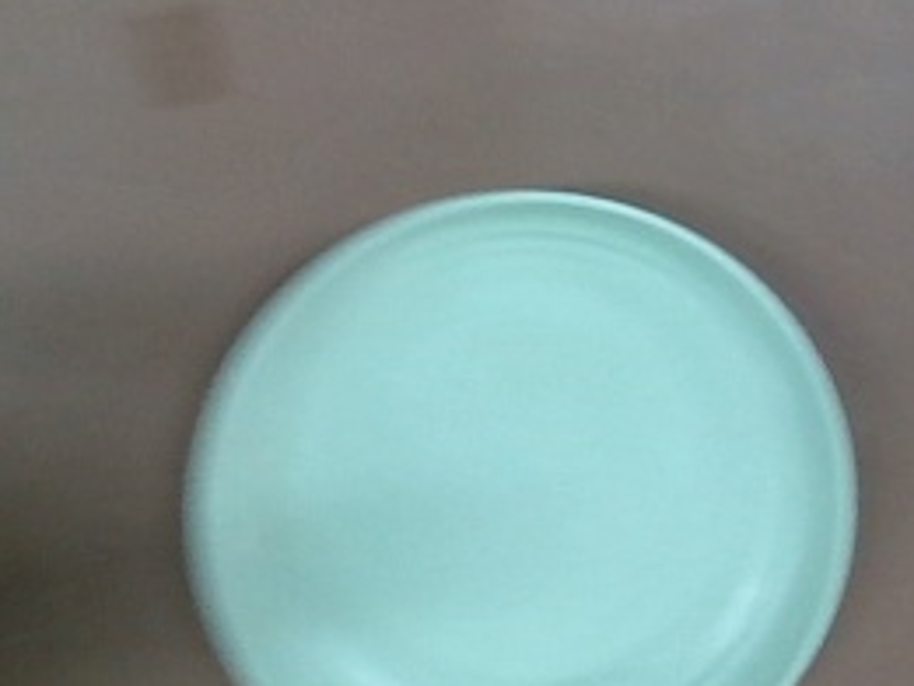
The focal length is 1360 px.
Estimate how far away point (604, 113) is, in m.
0.427
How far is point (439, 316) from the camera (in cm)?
41.9
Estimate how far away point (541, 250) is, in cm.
41.6
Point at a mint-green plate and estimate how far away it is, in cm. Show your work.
Position in the image: (523, 484)
Edge pixels: (187, 509), (852, 509)
Size in pixels = 852 - 187 = 665 px
True size ≈ 20.4 cm
Distance = focal length × true size / size in pixels = 1360 × 20.4 / 665 = 41.7 cm
